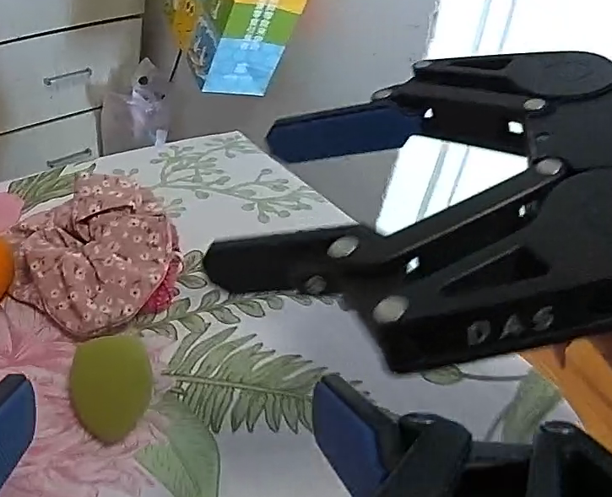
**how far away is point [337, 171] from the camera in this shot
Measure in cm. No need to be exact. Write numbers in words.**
Ninety-one centimetres

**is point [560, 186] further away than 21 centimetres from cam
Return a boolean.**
False

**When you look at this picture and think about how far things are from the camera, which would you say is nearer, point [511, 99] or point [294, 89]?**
Point [511, 99]

